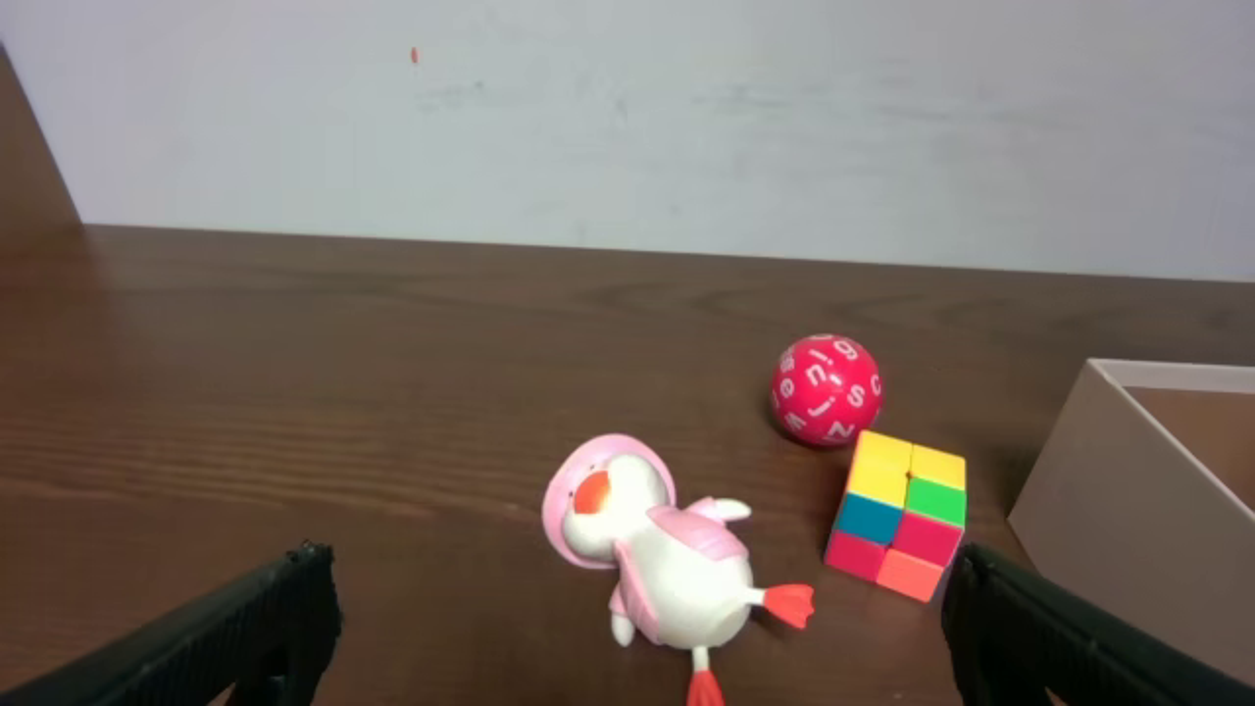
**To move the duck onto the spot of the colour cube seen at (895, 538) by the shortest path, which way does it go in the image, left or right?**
right

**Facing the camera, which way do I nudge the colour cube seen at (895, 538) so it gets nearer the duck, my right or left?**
right

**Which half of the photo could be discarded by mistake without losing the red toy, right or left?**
left

